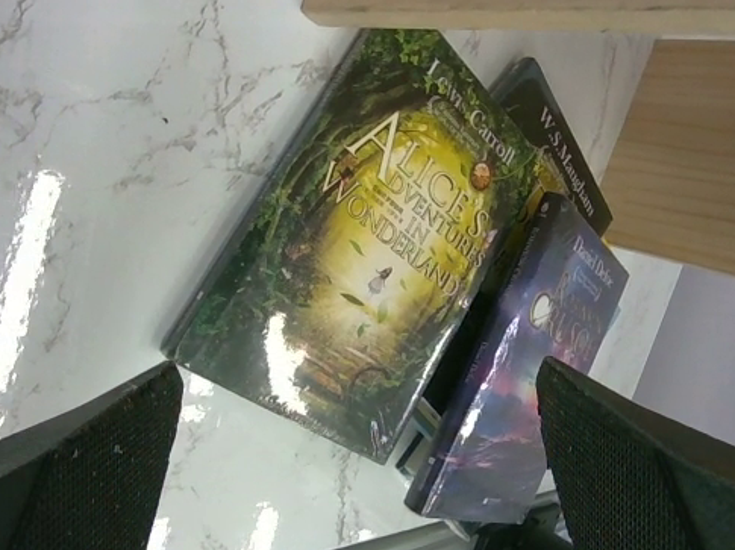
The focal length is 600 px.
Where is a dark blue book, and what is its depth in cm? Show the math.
Location: (556, 303)
Edges: (460, 518), (589, 228)
Span in the image = √((589 − 460)² + (518 − 228)²) = 317 px
Physical span ≈ 21.4 cm
Depth = focal length × physical span ÷ span in the image = 600 × 21.4 ÷ 317 = 40.5 cm
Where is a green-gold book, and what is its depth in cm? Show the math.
Location: (331, 303)
Edges: (271, 409), (468, 70)
Span in the image = √((468 − 271)² + (409 − 70)²) = 392 px
Physical span ≈ 21.4 cm
Depth = focal length × physical span ÷ span in the image = 600 × 21.4 ÷ 392 = 32.8 cm
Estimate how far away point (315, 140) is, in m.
0.29
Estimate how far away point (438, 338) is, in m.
0.36
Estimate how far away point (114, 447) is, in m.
0.11
